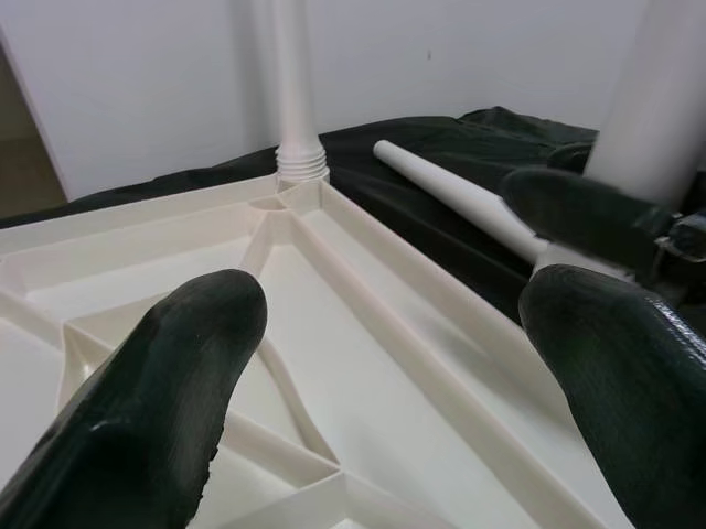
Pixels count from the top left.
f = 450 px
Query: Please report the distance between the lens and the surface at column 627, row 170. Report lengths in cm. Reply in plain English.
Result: The surface at column 627, row 170 appears at a camera distance of 16.3 centimetres.
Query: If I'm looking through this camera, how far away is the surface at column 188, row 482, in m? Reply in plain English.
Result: The surface at column 188, row 482 has a depth from the camera of 0.066 metres.
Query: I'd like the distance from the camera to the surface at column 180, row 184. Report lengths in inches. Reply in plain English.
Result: The estimated depth of the surface at column 180, row 184 from the camera is 17.3 inches.
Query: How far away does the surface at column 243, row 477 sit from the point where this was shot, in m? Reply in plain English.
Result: Measured from the camera, the surface at column 243, row 477 is 0.184 metres away.
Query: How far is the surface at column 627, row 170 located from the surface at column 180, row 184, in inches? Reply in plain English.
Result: The distance separating the surface at column 627, row 170 and the surface at column 180, row 184 is roughly 15.3 inches.
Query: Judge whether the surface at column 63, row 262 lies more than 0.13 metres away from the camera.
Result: Yes
